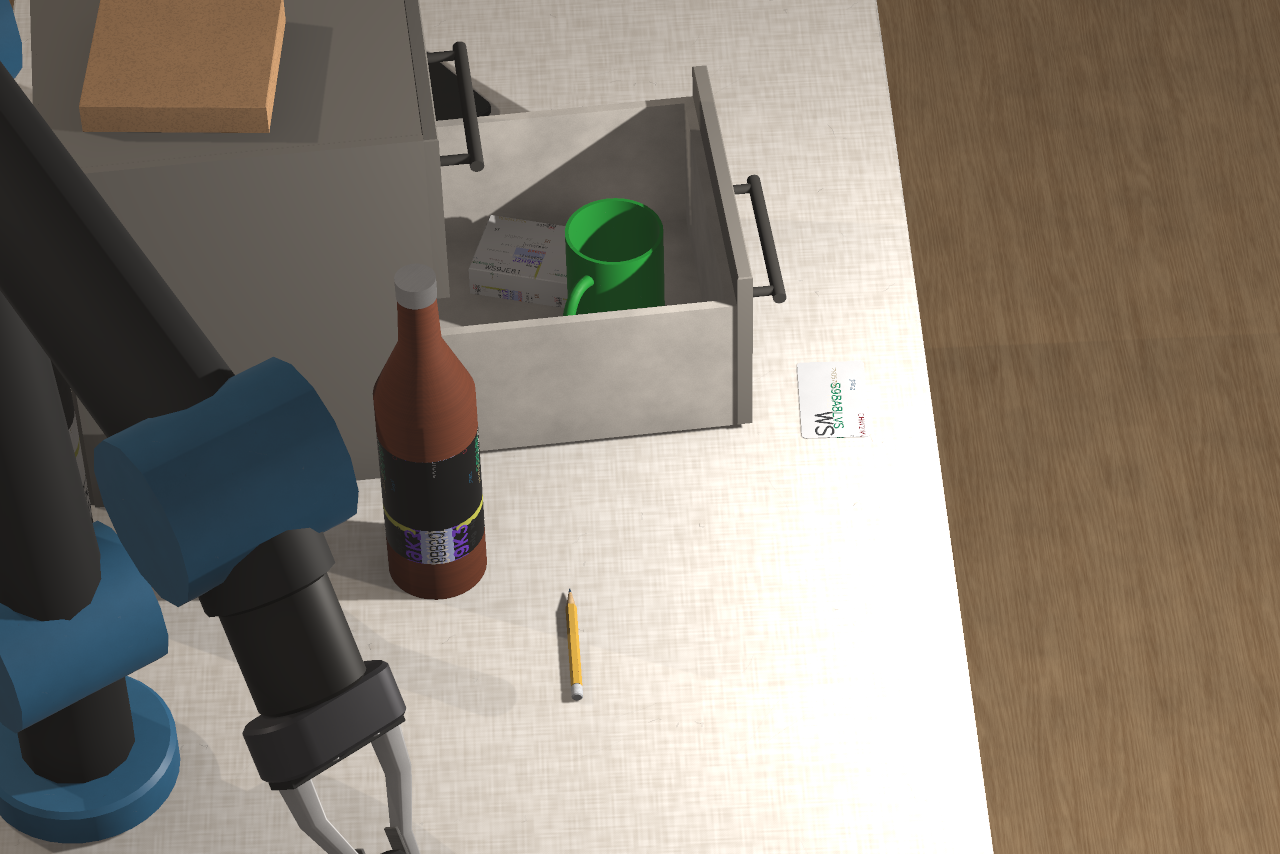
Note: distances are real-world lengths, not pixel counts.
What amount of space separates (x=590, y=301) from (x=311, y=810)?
0.85 metres

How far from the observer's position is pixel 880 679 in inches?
115.82

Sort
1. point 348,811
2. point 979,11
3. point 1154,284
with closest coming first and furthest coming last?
point 348,811, point 1154,284, point 979,11

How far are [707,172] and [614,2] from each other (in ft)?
1.36

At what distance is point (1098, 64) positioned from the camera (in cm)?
440.1

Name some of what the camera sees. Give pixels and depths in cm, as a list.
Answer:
- mug [614,257]: 318.3 cm
- bottle [428,451]: 289.2 cm

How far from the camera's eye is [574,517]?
306.5cm

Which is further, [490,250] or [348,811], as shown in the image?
[490,250]

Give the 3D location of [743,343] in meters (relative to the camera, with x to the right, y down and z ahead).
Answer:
(0.080, -0.065, 3.059)

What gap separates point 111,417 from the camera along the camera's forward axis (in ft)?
7.70

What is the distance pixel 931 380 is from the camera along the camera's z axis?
4.05m

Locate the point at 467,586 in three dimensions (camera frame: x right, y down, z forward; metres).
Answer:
(-0.132, 0.122, 3.009)

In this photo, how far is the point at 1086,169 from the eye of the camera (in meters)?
4.28

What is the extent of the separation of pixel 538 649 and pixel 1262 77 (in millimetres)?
1701

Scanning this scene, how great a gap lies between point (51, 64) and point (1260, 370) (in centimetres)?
157.2

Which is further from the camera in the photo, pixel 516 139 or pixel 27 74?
pixel 27 74

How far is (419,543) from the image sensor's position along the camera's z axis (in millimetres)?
2964

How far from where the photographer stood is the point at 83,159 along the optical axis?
9.356ft
